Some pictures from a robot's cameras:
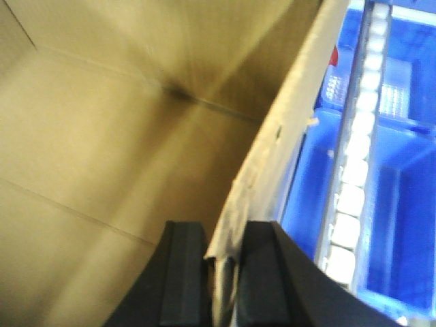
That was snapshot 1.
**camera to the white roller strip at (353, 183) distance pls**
0.356 m

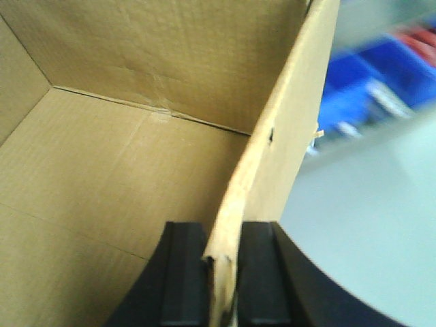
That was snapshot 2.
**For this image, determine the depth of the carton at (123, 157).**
0.349 m

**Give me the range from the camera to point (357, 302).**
0.068 m

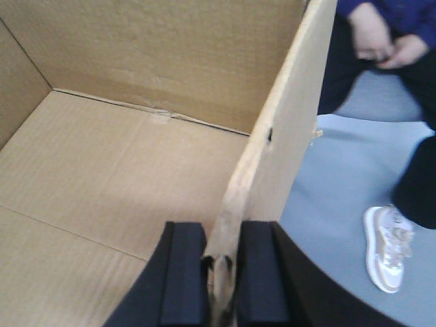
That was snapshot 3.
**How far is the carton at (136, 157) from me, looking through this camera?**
0.347 m

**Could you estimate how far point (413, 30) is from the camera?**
0.750 m

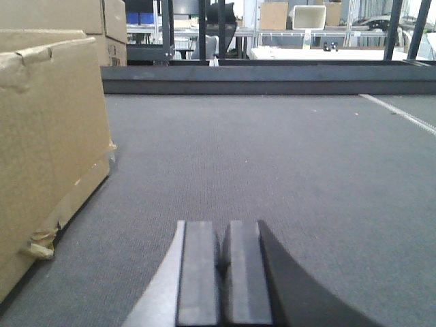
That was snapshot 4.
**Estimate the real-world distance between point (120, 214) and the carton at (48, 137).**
0.126 m

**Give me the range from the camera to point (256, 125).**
0.702 m

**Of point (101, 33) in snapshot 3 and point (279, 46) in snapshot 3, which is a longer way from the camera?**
point (101, 33) in snapshot 3

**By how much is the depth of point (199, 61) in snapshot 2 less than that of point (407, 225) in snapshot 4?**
0.094 m

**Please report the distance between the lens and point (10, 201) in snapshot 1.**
0.312 m

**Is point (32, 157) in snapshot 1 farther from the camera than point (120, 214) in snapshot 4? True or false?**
false

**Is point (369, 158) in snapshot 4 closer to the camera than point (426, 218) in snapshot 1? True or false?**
true

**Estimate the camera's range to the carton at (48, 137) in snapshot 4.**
0.323 m

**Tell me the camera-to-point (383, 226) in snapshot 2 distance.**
1.033 m

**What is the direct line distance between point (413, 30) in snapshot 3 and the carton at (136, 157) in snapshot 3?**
0.710 m

